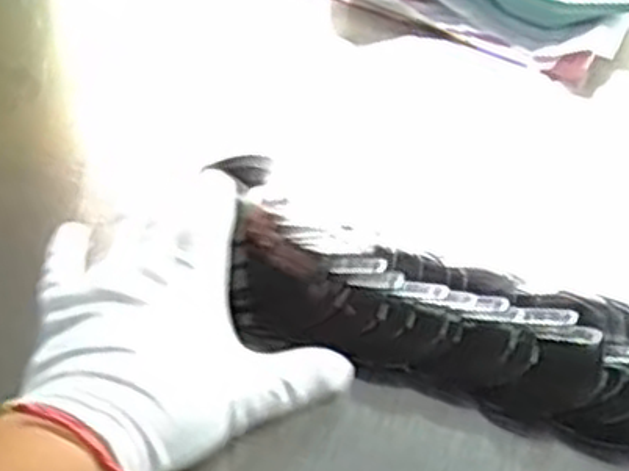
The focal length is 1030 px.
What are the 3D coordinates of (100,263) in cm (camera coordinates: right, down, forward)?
(-9.4, 1.2, 44.7)

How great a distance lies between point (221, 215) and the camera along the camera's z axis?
0.451 m

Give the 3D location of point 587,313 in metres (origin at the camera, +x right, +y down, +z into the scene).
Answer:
(0.113, 0.033, 0.442)

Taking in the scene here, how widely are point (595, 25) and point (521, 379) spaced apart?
22.4cm

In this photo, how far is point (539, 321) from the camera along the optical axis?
0.440 m

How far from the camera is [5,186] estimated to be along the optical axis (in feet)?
2.716

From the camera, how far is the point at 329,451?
16.40 inches

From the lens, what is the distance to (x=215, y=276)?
429mm

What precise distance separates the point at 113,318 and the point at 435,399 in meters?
0.140

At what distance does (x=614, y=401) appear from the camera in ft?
1.378

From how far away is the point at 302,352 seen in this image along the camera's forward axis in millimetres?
425

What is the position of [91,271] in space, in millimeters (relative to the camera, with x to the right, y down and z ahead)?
(-98, 16, 446)

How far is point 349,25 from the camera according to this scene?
599 millimetres

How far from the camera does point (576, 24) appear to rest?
567 millimetres
